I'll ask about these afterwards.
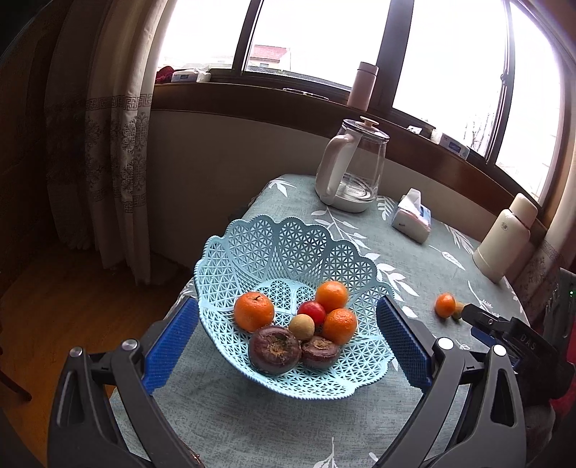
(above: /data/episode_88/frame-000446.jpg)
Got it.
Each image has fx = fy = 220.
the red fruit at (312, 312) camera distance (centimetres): 22
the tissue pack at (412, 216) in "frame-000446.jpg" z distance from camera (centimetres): 44
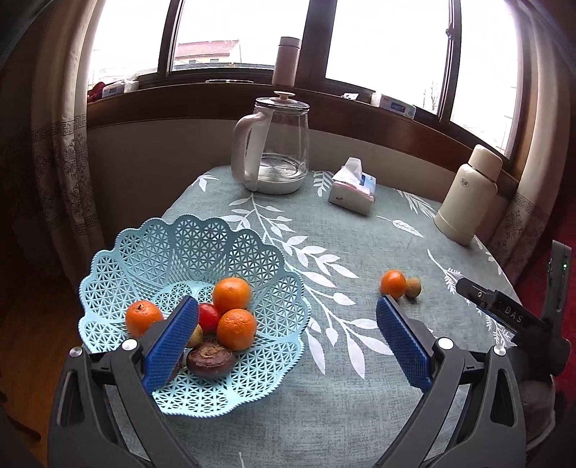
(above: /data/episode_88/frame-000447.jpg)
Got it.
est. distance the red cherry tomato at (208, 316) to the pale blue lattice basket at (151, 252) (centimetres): 11
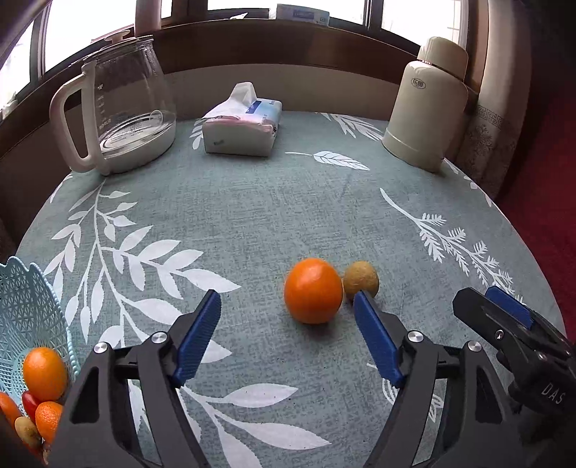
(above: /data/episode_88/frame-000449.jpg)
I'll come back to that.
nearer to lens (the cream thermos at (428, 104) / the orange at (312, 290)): orange
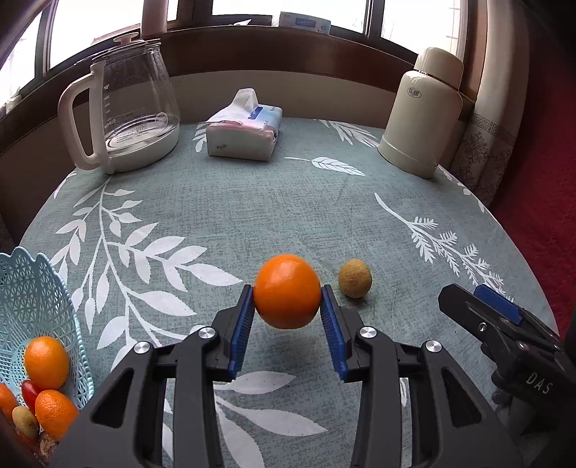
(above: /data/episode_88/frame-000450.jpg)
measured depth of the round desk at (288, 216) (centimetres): 21
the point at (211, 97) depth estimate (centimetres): 41
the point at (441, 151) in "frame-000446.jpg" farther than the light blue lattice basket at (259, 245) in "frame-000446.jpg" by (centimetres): 27
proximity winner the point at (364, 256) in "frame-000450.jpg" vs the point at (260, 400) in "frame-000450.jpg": point at (260, 400) in "frame-000450.jpg"
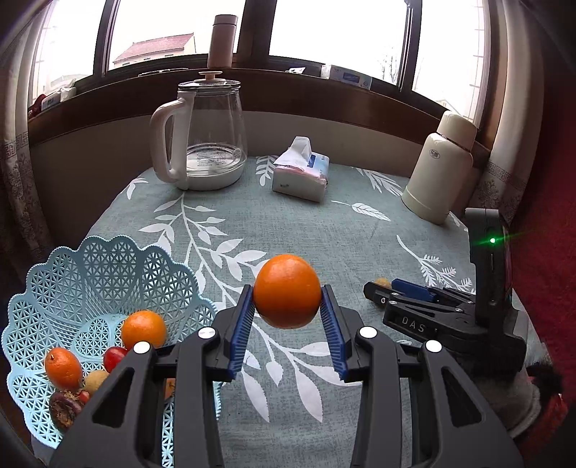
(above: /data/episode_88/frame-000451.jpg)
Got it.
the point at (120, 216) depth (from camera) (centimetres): 26
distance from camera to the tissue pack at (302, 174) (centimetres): 37
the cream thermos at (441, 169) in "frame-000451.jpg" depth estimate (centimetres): 36
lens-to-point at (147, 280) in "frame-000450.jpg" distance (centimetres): 15
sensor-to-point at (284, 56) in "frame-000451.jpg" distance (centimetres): 53
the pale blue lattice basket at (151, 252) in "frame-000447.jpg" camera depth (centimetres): 22
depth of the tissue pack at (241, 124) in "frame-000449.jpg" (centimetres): 25
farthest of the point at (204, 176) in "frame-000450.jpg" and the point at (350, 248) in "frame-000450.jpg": point at (204, 176) in "frame-000450.jpg"
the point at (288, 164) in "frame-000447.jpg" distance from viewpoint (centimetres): 44
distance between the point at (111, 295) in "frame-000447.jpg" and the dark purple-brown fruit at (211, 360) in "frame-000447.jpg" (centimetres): 12
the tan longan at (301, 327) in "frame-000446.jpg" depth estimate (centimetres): 19
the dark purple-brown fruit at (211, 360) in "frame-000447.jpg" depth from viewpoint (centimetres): 15
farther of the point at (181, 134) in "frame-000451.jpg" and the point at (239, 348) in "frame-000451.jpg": point at (181, 134) in "frame-000451.jpg"
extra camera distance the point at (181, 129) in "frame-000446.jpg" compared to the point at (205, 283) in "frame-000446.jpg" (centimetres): 50
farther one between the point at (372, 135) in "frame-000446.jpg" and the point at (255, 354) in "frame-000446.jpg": point at (372, 135) in "frame-000446.jpg"
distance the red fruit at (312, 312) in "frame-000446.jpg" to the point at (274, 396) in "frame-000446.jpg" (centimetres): 9
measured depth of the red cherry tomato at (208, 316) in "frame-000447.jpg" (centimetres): 19
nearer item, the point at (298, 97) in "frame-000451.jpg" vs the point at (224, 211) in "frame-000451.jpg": point at (224, 211) in "frame-000451.jpg"
